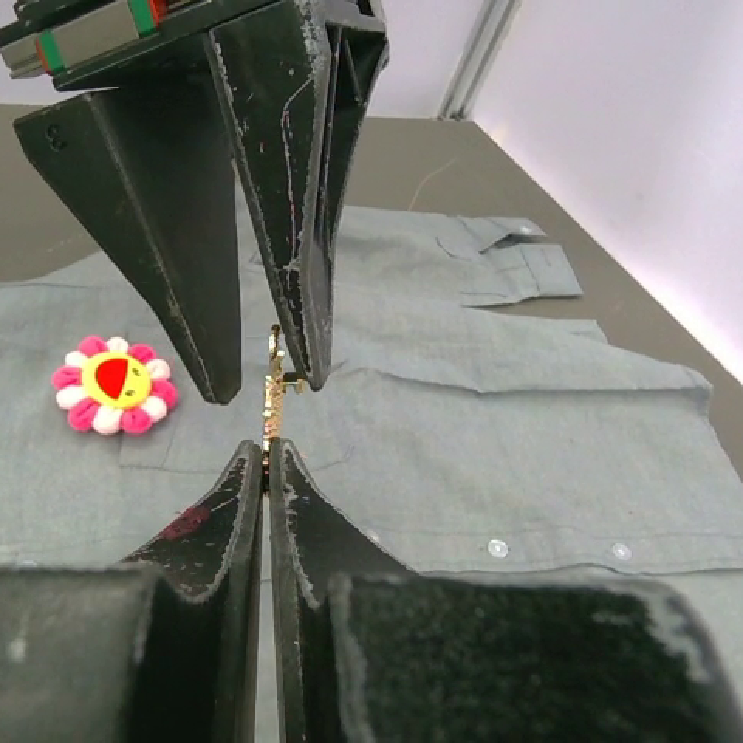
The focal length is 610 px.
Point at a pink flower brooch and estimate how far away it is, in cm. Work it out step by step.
Position in the image: (113, 386)
Opposite edges: (53, 386), (174, 386)
Size in the image = 174 - 53 = 121 px
Real size: about 6.9 cm
Distance = focal length * real size / size in the image = 610 * 6.9 / 121 = 34.8 cm
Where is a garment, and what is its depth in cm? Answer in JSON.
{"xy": [488, 441], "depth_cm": 41.2}
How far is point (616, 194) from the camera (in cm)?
65.1
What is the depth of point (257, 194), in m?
0.130
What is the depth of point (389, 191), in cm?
61.6
